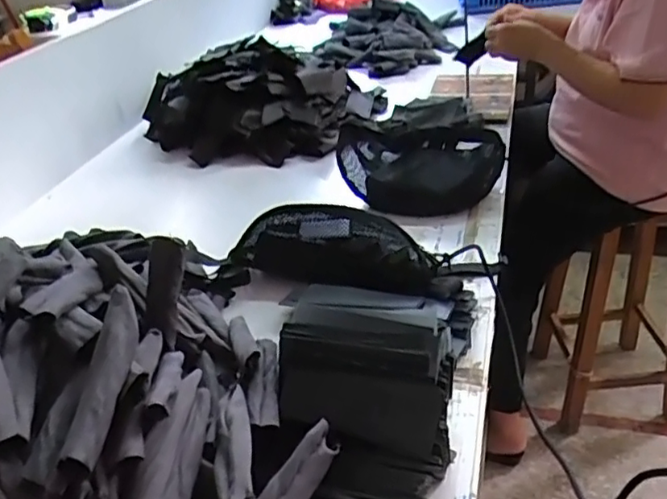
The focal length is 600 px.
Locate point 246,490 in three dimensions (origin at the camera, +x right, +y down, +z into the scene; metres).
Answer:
(-0.068, 0.188, 0.464)

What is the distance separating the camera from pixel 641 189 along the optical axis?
3.478ft

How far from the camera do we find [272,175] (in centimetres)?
113.3

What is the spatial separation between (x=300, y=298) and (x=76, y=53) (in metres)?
0.952

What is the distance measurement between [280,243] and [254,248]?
52mm

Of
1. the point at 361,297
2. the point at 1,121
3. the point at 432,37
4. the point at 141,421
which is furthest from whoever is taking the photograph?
the point at 432,37

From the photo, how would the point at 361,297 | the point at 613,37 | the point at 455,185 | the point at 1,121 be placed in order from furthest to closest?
the point at 1,121, the point at 613,37, the point at 455,185, the point at 361,297

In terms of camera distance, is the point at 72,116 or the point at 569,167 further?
the point at 72,116

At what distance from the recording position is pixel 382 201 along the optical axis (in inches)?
38.13

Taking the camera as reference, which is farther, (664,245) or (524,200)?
(664,245)

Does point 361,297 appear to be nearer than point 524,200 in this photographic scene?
Yes

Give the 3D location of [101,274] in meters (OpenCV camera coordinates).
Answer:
(-0.240, 0.026, 0.614)

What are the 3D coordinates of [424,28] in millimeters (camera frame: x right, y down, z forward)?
(251, -606, 1632)

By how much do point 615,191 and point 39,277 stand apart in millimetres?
927

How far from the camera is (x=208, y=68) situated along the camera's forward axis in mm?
1198

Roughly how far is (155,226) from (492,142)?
0.661 meters

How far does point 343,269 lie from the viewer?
815mm

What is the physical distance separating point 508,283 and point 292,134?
520 mm

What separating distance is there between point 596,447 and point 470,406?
1.035 metres

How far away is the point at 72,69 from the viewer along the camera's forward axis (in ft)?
4.341

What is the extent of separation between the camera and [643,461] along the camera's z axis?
1435 millimetres

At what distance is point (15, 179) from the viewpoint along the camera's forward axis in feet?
4.389

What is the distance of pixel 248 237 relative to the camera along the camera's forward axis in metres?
0.854
